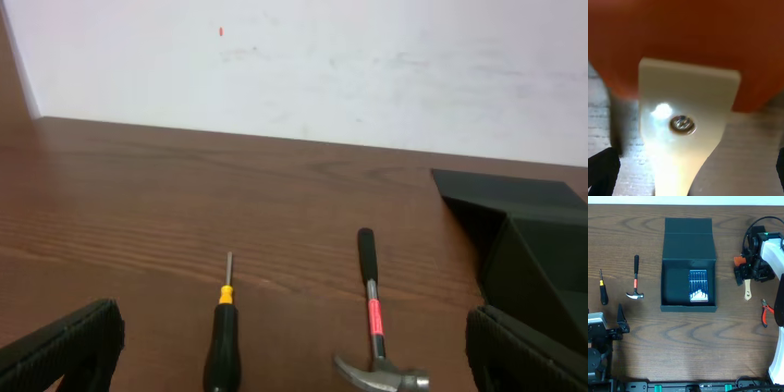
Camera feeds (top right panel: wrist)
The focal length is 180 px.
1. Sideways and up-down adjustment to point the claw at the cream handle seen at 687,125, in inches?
0.1 to the left and 1.2 up
